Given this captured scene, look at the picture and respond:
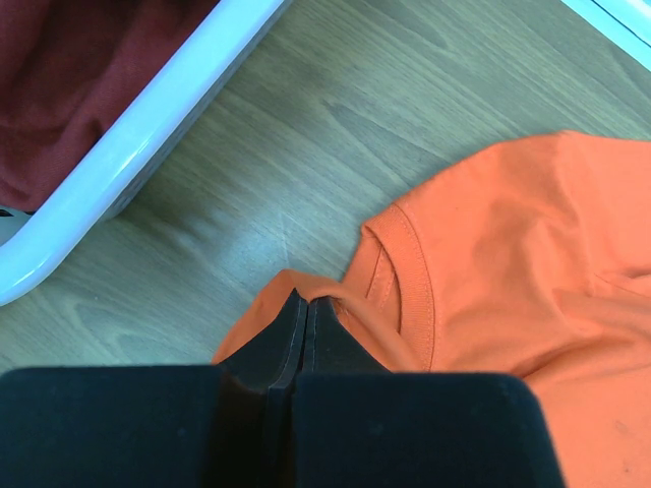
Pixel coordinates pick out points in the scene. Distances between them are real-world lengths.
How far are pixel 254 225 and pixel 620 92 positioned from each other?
237 mm

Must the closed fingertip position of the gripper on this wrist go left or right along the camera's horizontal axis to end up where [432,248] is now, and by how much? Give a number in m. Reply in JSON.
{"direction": "right", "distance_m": 0.064}

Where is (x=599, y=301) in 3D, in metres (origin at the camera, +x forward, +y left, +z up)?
(0.227, -0.156, -0.030)

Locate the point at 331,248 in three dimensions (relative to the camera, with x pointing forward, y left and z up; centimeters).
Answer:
(21.8, -0.2, 0.0)

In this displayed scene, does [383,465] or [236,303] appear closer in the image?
[383,465]

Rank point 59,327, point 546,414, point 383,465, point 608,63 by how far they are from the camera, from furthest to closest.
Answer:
point 608,63, point 546,414, point 59,327, point 383,465

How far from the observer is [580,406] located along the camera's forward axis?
0.738ft

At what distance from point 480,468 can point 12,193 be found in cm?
17.5

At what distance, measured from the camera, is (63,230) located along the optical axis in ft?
0.347

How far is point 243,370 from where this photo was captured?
0.075 metres

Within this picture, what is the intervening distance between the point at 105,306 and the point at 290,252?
3.93 inches

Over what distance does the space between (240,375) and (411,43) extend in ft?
0.735

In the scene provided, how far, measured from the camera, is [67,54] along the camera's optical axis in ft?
0.425

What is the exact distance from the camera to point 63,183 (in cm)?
10.7

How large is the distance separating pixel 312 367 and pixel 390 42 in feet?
0.699

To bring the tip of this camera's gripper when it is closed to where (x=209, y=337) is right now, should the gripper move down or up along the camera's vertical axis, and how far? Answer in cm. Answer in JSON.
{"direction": "down", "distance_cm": 2.8}

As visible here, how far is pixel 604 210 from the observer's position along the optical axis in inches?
8.90

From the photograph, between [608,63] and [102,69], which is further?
[608,63]

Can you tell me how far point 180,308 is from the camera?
0.209m

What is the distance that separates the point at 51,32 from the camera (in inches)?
4.85

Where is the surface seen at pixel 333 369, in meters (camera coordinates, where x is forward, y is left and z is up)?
(0.077, -0.001, -0.023)

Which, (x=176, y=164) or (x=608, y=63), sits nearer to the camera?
(x=176, y=164)

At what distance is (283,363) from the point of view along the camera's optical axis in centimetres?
8.0

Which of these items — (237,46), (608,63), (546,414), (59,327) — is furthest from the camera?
(608,63)

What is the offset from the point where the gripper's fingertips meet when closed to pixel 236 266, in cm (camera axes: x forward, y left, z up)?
(6.4, 4.3, 0.9)

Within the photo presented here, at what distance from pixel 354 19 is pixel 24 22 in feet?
0.552

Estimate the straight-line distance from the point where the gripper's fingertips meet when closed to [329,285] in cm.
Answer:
5.6
